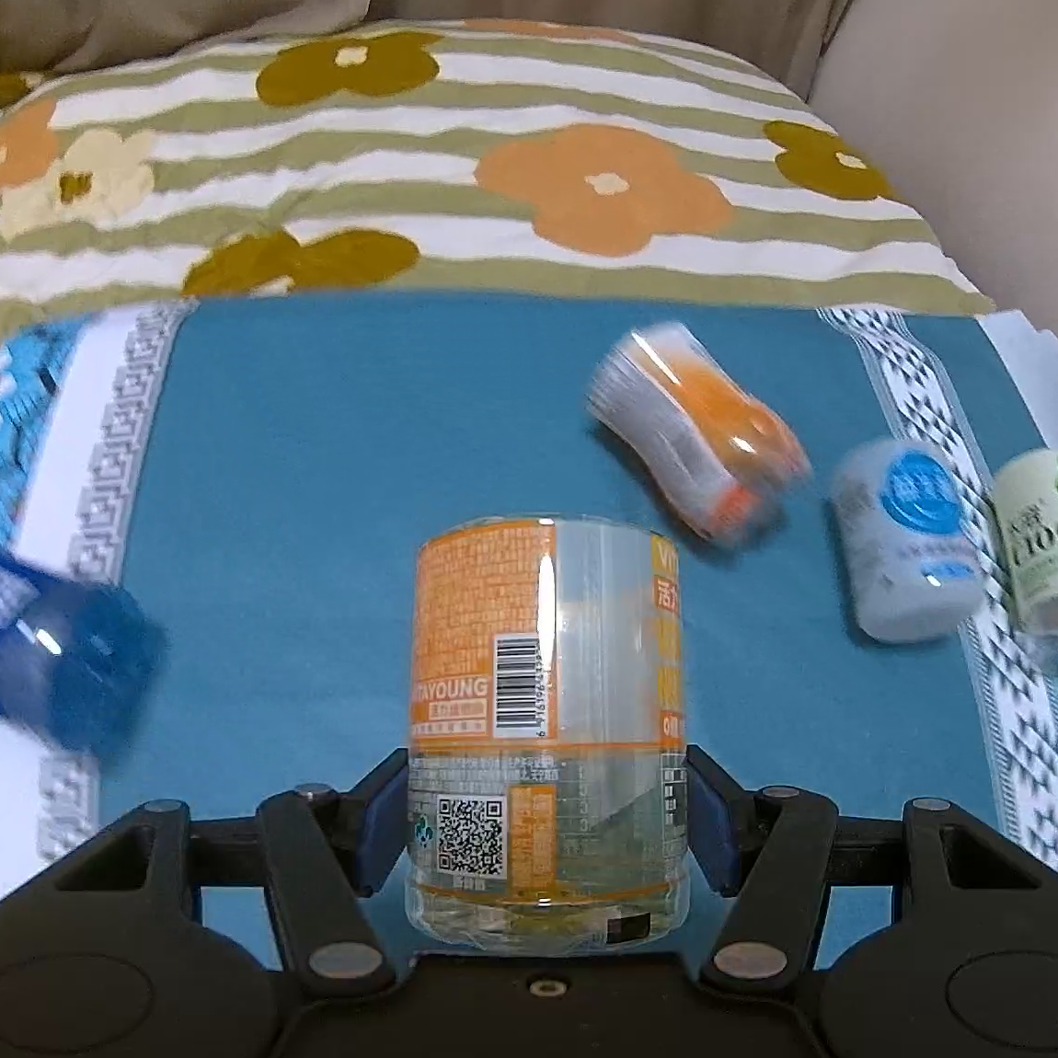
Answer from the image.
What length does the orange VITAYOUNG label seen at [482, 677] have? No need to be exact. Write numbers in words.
four centimetres
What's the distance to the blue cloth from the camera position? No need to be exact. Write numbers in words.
twenty-nine centimetres
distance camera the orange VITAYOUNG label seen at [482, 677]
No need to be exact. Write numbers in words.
twelve centimetres
